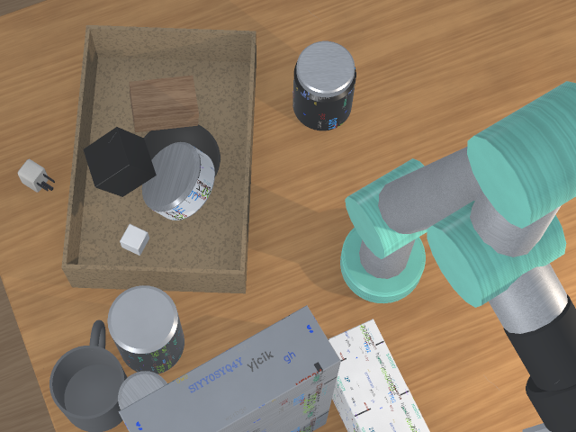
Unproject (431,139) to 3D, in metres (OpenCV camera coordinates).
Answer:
(0.174, -0.093, 1.458)

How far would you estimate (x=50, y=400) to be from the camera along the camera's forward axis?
1344mm

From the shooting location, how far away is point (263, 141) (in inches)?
57.24

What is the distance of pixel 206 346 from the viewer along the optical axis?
1367mm

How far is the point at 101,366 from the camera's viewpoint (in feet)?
4.439

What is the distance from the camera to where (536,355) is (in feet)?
3.109

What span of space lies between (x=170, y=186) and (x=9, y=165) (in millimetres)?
226

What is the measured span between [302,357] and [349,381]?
0.220m

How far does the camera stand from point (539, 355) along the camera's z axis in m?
0.946

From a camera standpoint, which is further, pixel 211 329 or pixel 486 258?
pixel 211 329

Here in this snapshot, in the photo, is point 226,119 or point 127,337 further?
point 226,119

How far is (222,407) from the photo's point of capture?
3.392 ft

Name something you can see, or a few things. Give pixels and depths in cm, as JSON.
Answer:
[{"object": "can", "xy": [179, 181], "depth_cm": 133.5}, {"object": "charger", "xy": [34, 176], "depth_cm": 139.6}]

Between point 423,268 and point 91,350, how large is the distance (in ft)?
1.253

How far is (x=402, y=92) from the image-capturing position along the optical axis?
147.9cm

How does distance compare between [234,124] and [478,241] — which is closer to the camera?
[478,241]

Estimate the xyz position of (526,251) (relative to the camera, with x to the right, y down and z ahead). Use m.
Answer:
(0.178, 0.027, 0.903)

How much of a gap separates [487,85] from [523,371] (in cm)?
35.7
